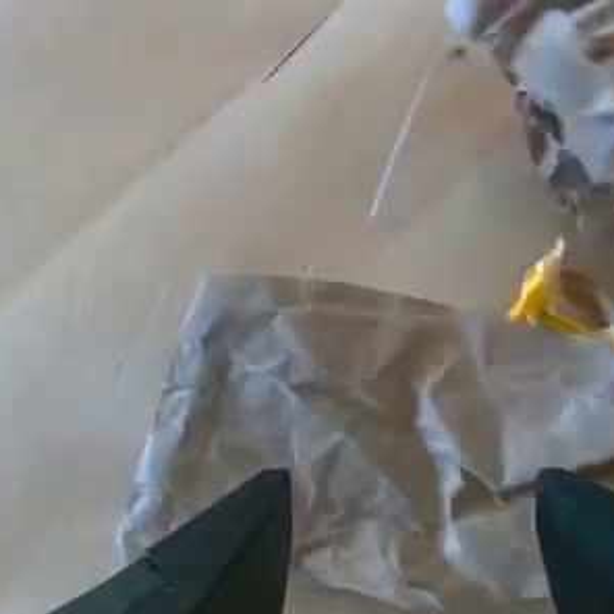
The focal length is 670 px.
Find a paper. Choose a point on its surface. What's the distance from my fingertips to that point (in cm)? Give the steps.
Where the fingertips would meet: pixel (411, 497), depth ~ 11.0 cm
Paper: pixel (411, 397), depth ~ 11.8 cm
Ahead = object depth - fingertip depth = 11.8 - 11.0 = 0.8 cm
Right of the fingertips ~ 0.1 cm
Down from the fingertips ~ -1.6 cm
Distance = sqrt(ahead**2 + right**2 + down**2) = sqrt(0.8**2 + 0.1**2 + (-1.6)**2) = 1.8 cm
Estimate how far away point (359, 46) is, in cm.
13.3
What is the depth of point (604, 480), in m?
0.125
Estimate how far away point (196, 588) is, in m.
0.066
